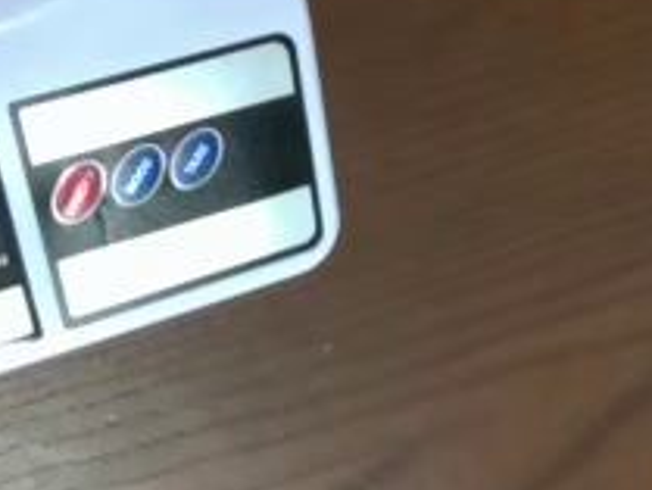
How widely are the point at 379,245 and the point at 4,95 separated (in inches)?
4.50

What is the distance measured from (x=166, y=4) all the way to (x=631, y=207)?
16.3 cm

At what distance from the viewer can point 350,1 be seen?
0.264 meters

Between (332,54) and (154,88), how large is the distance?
2.29 inches

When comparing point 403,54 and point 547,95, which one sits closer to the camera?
point 403,54

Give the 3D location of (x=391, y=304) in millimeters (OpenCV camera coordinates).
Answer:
(17, 16, 288)

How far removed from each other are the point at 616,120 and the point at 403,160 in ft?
0.229

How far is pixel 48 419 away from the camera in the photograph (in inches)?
9.98

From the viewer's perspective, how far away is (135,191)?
232 mm

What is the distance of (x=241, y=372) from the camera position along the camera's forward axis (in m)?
0.274

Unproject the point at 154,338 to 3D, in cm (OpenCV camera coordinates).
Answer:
(-4.5, 2.4, 26.1)

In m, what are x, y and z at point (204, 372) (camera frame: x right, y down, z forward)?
(-0.033, 0.033, 0.269)

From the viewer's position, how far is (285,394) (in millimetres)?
280

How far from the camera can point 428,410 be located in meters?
0.301

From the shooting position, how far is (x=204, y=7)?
225 mm

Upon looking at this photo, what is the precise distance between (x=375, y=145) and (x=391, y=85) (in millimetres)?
16

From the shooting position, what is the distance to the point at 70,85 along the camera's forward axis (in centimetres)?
21.7

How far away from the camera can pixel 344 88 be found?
268 mm

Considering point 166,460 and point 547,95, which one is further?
point 547,95
